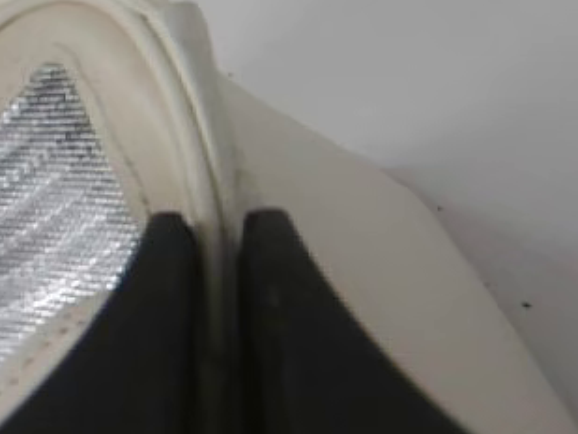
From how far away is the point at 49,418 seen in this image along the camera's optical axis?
76 mm

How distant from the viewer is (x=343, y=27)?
0.883 ft

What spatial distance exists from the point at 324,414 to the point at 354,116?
7.50 inches

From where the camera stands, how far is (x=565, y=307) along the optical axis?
0.750 ft

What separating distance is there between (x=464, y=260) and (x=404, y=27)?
0.069m

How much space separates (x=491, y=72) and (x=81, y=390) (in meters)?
0.190

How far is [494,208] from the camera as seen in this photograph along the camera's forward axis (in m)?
0.240

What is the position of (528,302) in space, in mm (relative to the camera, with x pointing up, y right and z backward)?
(-20, 58, -232)

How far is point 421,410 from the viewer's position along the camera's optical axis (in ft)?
0.257

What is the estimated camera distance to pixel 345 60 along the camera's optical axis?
0.875 feet

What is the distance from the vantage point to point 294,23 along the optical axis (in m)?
0.276

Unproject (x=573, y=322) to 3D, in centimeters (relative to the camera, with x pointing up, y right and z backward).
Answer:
(-2.4, 6.7, -22.7)

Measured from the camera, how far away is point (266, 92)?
10.84 inches

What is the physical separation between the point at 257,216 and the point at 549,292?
0.444 ft

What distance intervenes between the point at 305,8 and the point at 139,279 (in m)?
0.192

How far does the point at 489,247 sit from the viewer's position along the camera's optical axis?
0.783 feet

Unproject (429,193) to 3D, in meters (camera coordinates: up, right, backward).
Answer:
(0.006, 0.037, -0.248)

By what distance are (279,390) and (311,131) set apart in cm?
18.8
